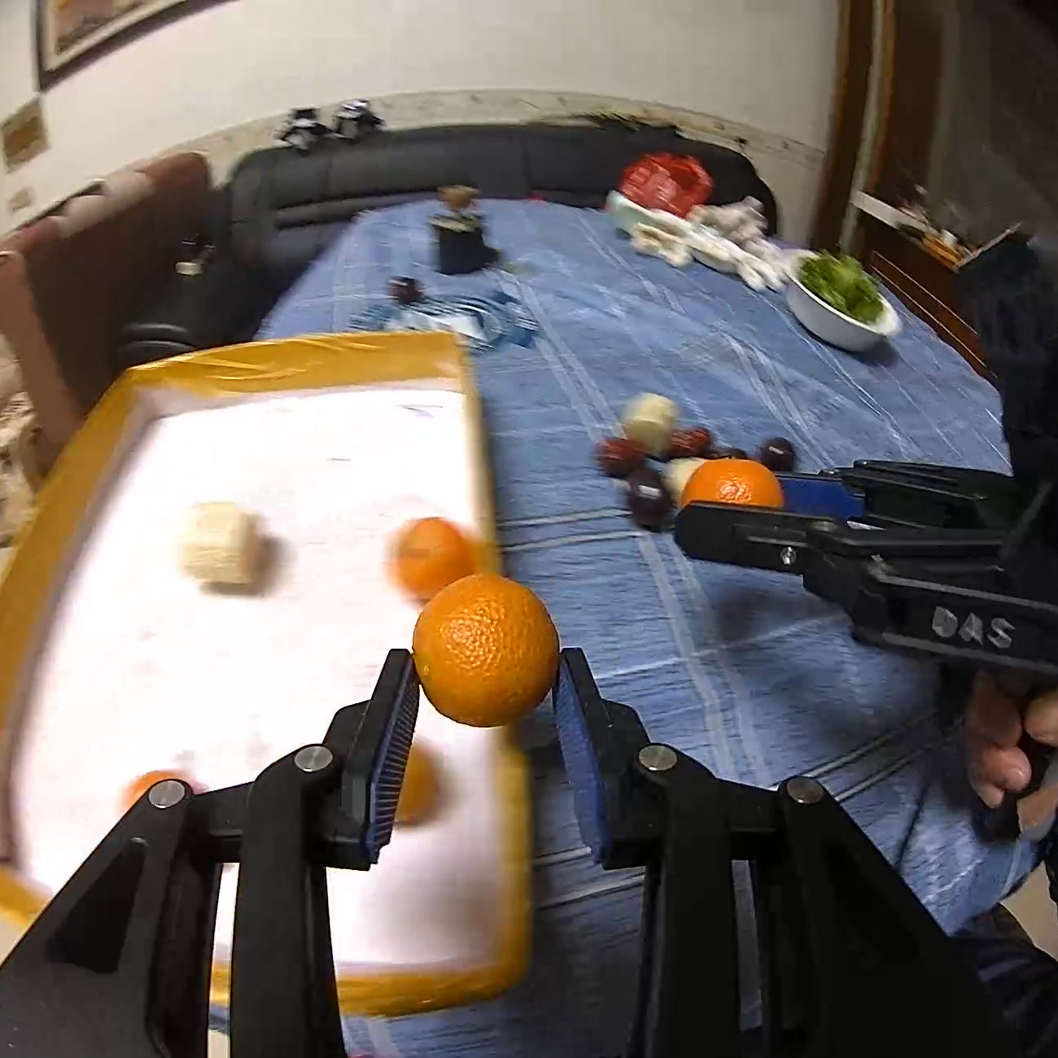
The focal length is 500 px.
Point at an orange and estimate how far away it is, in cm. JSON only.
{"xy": [483, 637], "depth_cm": 10.7}
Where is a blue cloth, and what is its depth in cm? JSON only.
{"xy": [741, 670], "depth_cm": 19.2}
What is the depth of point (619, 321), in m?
0.394
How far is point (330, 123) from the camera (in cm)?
116.6
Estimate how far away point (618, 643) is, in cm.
20.4
